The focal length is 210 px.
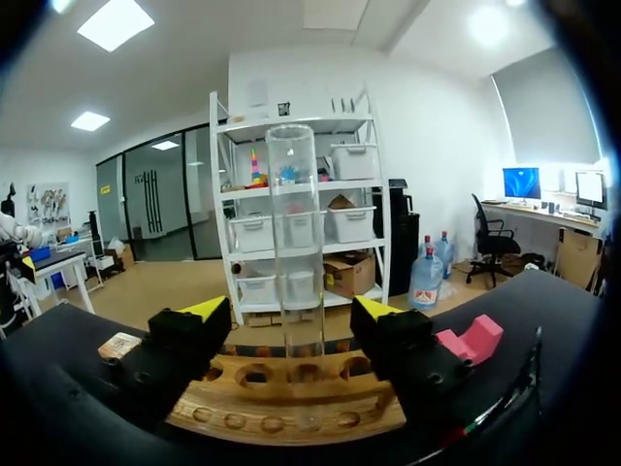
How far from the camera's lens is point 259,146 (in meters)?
1.69

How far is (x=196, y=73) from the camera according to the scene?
1.75m

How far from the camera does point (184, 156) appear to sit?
9.535ft

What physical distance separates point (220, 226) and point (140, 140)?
3.31 meters

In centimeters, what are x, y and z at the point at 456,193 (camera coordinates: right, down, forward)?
(172.4, -35.3, 171.1)

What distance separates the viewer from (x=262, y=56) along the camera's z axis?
1504 mm

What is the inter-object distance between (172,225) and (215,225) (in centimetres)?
87.5

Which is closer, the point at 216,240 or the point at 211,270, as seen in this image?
the point at 211,270

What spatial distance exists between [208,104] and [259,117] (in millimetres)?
2224

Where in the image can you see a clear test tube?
(293, 244)

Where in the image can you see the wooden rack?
(292, 402)

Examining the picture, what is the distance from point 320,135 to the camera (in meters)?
1.68

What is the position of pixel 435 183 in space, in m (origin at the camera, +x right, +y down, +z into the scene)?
(1.402, -0.430, 1.717)

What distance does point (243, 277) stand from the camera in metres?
1.40

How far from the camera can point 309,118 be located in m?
1.25

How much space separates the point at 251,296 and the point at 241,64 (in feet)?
7.02

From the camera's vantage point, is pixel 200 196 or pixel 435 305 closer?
pixel 435 305

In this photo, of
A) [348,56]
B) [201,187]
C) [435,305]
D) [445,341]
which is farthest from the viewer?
[201,187]

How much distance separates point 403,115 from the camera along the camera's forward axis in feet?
5.28
